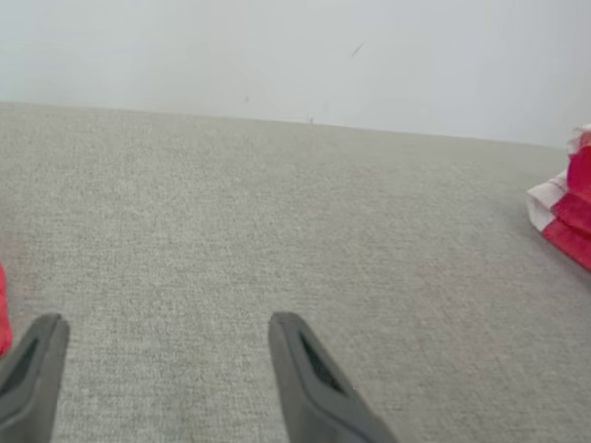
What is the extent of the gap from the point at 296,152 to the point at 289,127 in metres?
0.050

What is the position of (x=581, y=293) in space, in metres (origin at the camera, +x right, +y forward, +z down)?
(0.124, 0.262, 0.033)

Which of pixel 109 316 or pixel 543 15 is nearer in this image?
pixel 109 316

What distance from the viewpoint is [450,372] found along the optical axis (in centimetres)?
19.6

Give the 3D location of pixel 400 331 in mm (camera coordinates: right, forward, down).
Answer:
(38, 205, 42)

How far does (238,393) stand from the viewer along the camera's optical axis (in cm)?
16.0

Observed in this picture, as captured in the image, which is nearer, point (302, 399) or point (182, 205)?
point (302, 399)

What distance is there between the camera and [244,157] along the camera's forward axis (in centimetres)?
30.3

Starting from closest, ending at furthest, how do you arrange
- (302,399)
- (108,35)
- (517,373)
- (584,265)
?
(302,399)
(517,373)
(584,265)
(108,35)

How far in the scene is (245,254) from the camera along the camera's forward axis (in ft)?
0.715

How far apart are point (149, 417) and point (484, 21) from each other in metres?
0.667

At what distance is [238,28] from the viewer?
1.953 feet

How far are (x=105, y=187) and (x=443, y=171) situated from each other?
0.710ft

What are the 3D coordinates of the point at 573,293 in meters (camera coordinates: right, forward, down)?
(0.120, 0.261, 0.033)

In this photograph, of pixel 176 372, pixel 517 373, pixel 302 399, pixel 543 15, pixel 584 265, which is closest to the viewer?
pixel 302 399

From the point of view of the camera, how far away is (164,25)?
56.6 cm

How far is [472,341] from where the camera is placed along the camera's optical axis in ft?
0.696

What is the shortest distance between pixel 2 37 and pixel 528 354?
1.864 ft

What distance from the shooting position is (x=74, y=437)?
0.130 m

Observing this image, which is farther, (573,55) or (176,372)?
(573,55)

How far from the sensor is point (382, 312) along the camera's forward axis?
0.211 m

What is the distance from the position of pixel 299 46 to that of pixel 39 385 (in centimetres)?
60.3

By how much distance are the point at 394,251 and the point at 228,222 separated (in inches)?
3.01
